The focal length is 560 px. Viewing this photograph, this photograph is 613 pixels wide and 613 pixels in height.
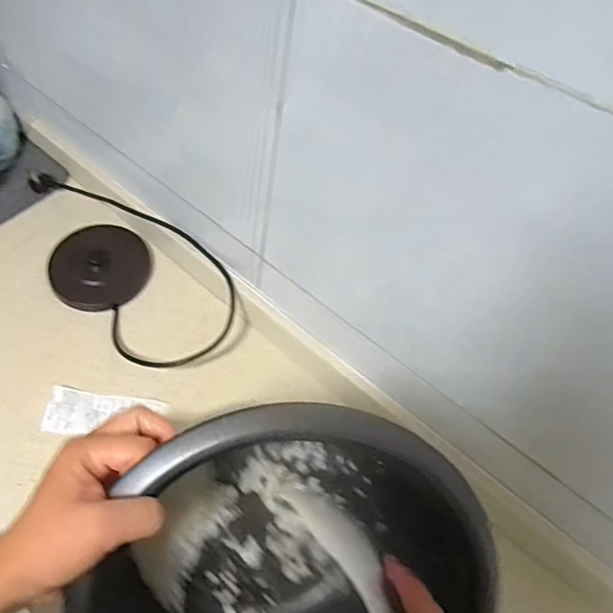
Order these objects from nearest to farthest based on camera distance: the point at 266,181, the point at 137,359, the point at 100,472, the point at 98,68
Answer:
the point at 100,472 → the point at 266,181 → the point at 137,359 → the point at 98,68

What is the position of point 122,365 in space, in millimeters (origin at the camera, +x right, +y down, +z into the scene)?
(-228, 73, 659)

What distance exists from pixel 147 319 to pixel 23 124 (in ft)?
1.347

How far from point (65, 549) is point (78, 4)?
71.7 centimetres

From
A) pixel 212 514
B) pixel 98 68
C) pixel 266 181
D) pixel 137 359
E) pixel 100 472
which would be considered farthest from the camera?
pixel 98 68

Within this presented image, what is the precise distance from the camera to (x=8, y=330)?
0.643 meters

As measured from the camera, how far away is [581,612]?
1.888 ft

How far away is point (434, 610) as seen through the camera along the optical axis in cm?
32.5

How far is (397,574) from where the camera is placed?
1.139 ft

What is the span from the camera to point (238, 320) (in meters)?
0.712

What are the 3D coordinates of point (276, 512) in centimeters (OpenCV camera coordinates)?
(-2.6, 15.4, 41.9)

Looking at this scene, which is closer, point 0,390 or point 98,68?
point 0,390

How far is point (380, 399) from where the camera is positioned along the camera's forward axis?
2.087 feet

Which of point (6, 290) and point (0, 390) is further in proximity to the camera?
point (6, 290)

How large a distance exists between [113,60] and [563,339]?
624mm

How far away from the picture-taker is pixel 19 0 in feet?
2.370

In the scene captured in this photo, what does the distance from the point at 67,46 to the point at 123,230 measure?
264mm

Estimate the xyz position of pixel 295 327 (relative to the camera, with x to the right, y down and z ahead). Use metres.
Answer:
(-0.021, 0.025, 0.675)

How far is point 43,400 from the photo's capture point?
611 millimetres

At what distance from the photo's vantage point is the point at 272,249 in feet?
2.036

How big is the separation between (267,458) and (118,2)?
1.955 ft

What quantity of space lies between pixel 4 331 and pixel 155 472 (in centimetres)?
46.6

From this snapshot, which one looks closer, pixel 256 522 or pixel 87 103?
pixel 256 522
